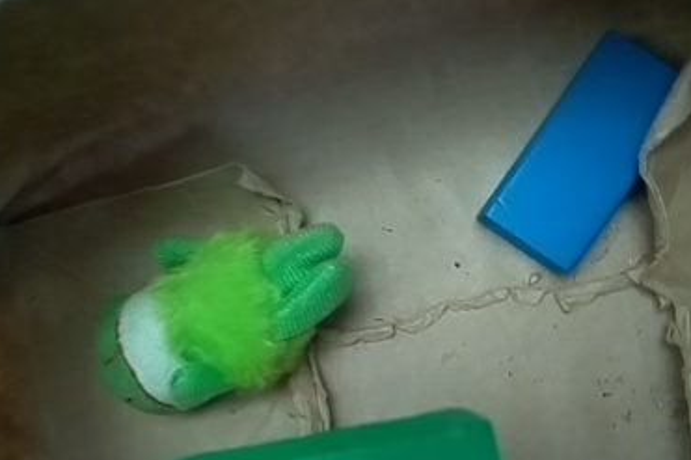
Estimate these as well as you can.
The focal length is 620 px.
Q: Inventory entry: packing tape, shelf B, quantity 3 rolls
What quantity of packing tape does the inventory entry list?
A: 3 rolls
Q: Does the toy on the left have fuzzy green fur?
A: Yes, the toy has bright green fuzzy fur.
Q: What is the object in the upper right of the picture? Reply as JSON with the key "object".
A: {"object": "blue block"}
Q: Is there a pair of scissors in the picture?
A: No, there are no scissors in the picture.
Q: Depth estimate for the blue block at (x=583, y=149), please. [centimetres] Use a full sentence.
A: Relative to the camera, the blue block at (x=583, y=149) sits at a depth of 17.9 centimetres.
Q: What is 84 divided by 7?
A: It is 12.
